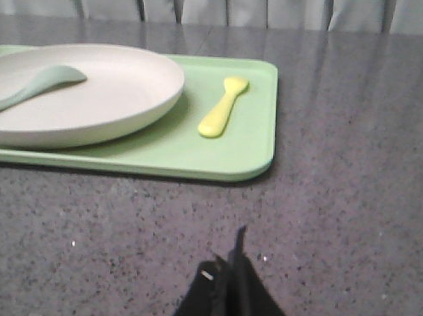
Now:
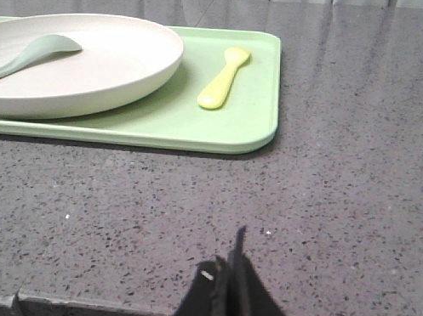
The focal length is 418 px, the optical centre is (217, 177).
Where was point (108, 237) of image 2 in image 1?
[112, 263]
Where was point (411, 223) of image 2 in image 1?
[401, 249]
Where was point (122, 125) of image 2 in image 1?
[126, 153]
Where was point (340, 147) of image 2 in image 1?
[333, 174]
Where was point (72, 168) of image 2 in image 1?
[78, 196]
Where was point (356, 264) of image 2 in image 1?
[348, 289]
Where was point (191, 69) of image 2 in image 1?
[191, 97]
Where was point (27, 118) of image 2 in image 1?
[35, 147]
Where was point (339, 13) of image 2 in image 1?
[334, 39]
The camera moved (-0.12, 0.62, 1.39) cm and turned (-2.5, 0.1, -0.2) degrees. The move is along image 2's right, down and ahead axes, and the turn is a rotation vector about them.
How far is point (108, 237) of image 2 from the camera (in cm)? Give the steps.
Same point in image 1: (112, 263)
Lens distortion: small
Corrected for the turn = (112, 263) rotated by (2.5, -0.1, 0.2) degrees = (112, 244)
Disparity in y = 244 - 237 = 7 px, too small to triangulate
Depth ≈ 22.8 cm
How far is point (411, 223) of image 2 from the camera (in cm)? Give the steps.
Same point in image 1: (401, 249)
Lens distortion: small
Corrected for the turn = (401, 249) rotated by (2.5, -0.1, 0.2) degrees = (399, 231)
Disparity in x = 399 - 411 = -12 px
Pixels from centre = 399 - 217 = 182 px
Depth = (focal length * move right - pixels from centre * move ahead) / disparity = (418 * (-0.12) - 182 * 1.39) / (-12) = (-50.16 - 252.98) / (-12) = -303.14 / (-12) = 25.3 cm
